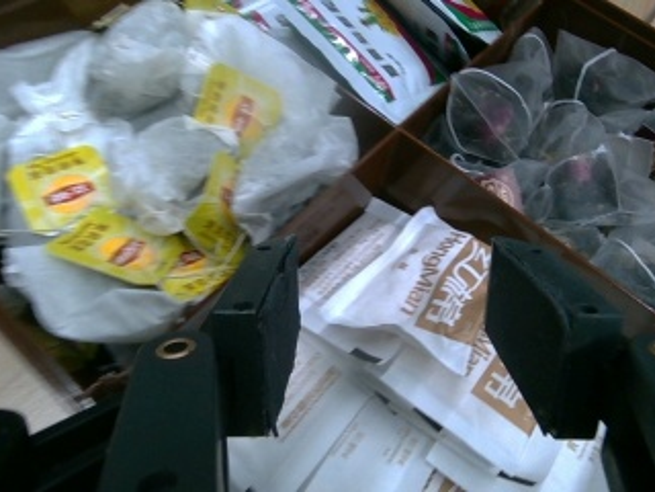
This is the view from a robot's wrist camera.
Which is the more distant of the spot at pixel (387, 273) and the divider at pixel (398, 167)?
the divider at pixel (398, 167)
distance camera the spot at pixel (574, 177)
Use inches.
6.5 inches
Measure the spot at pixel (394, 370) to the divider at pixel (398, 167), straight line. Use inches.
3.1 inches
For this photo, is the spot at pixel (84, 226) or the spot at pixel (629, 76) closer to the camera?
the spot at pixel (84, 226)
